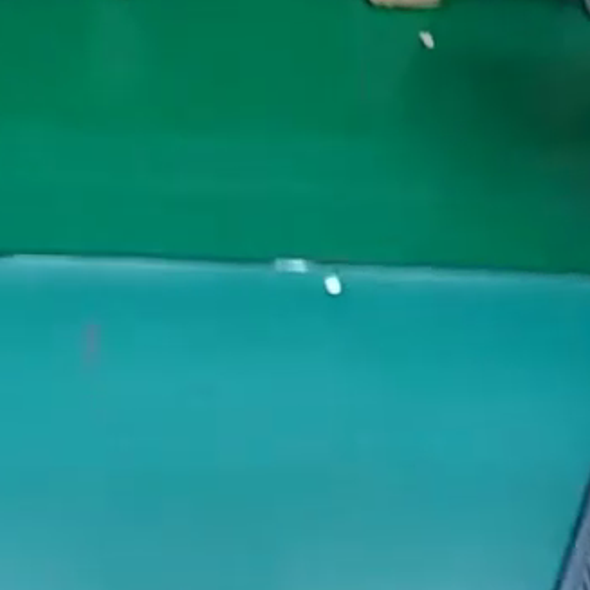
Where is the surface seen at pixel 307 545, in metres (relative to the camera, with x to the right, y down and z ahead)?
(0.004, 0.085, 0.373)

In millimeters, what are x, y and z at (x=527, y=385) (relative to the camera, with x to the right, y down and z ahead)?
(84, 31, 391)

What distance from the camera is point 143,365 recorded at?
0.389 metres

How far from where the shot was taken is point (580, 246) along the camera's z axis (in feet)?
1.737

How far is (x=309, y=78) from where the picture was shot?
20.47 inches

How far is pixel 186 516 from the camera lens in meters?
0.375

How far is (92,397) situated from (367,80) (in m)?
0.230

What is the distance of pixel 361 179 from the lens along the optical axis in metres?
0.550

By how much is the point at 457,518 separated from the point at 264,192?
0.758ft

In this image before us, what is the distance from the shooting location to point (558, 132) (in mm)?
514

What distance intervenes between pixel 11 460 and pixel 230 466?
0.255 feet

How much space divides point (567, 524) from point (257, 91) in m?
0.255

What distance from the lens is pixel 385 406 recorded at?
1.270ft

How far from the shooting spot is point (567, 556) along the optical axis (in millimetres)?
377

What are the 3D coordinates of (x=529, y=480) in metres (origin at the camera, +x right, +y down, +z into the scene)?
(0.081, 0.063, 0.382)

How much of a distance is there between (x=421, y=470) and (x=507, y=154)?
0.209 m

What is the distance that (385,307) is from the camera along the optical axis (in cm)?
39.9

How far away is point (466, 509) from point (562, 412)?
50 mm
